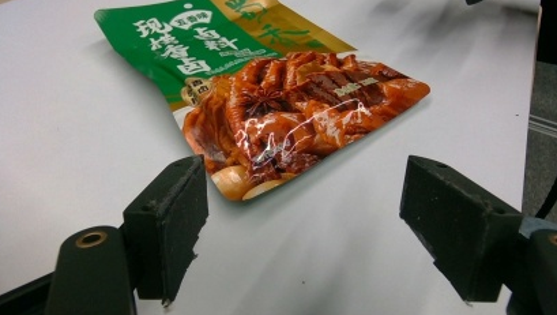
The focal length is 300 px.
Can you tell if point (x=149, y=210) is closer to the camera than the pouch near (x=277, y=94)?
Yes.
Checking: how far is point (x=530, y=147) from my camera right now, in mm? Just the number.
979
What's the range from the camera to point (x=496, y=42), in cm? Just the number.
26.1
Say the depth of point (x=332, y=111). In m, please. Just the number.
0.192
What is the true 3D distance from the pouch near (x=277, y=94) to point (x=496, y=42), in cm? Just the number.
21.5
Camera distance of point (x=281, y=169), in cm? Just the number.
16.3
